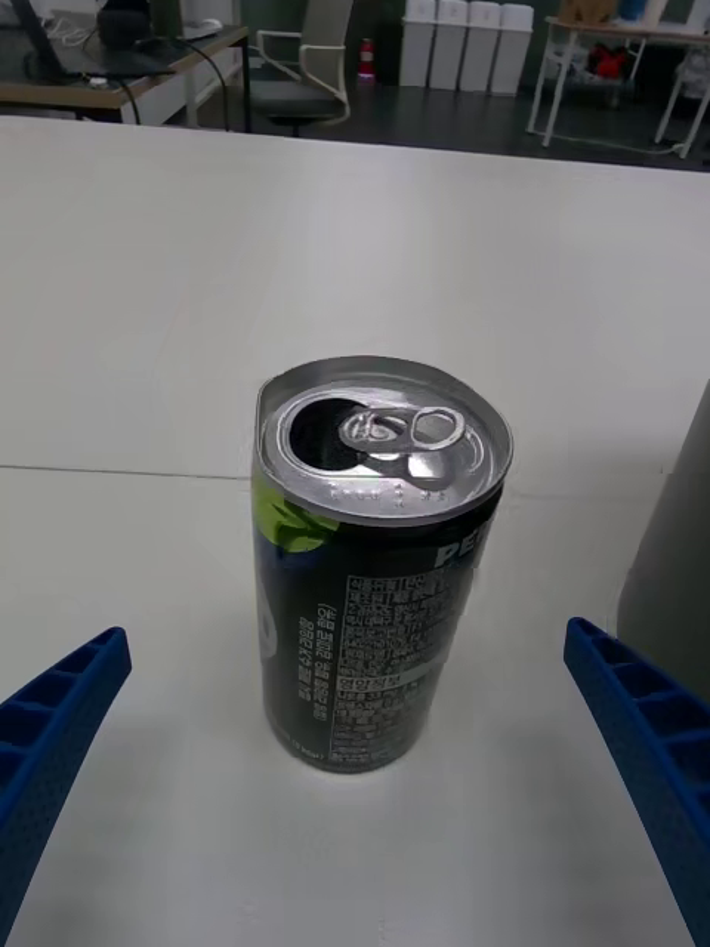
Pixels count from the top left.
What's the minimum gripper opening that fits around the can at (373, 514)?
0.045m
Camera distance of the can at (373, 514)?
0.099m
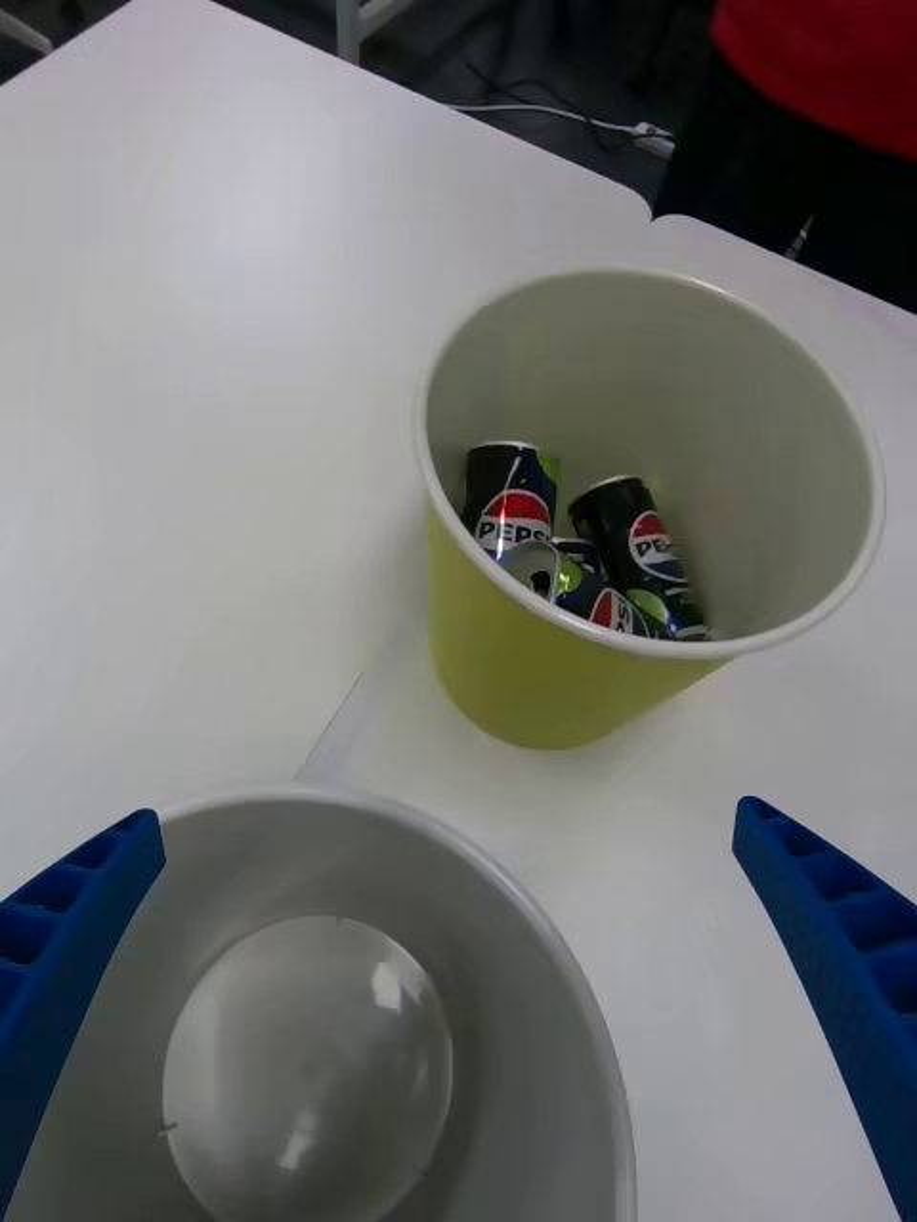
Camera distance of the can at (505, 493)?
0.387m
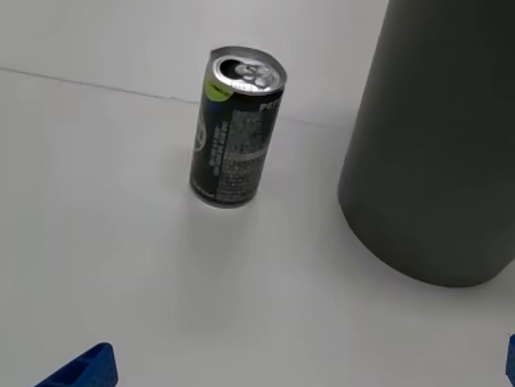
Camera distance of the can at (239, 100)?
0.319m
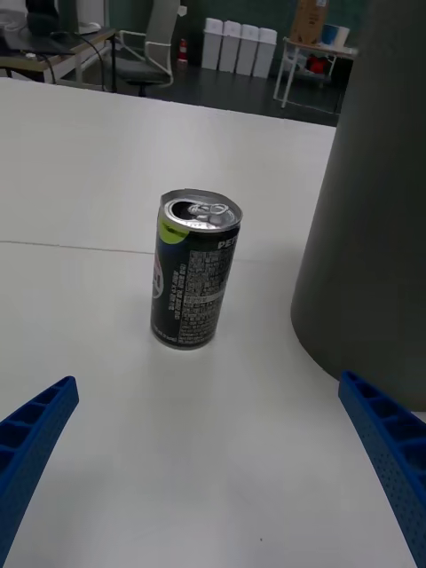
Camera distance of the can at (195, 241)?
0.200m
